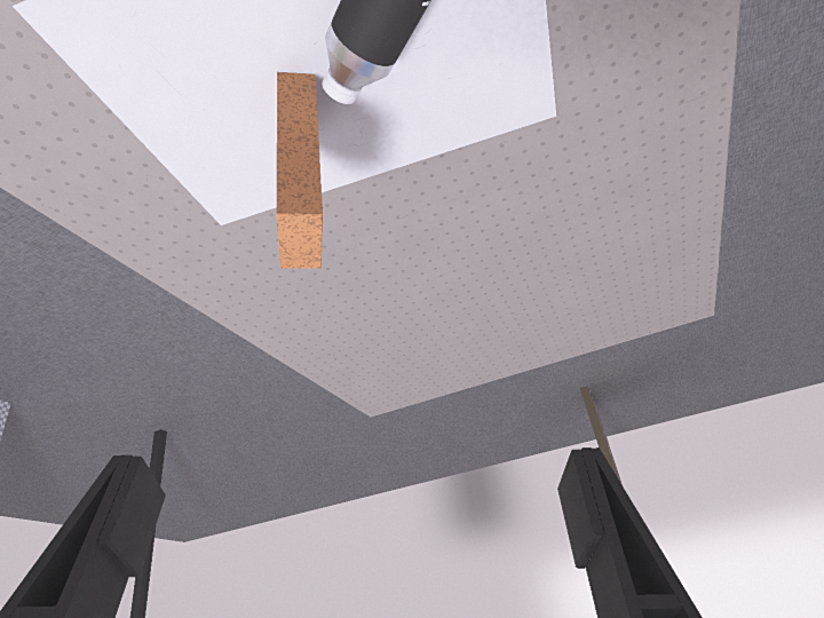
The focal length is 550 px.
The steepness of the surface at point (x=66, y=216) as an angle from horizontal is 0°.
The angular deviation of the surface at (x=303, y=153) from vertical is 0°.
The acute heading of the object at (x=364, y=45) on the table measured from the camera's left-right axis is 60°.
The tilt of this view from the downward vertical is 58°.
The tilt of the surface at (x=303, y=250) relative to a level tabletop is 0°.
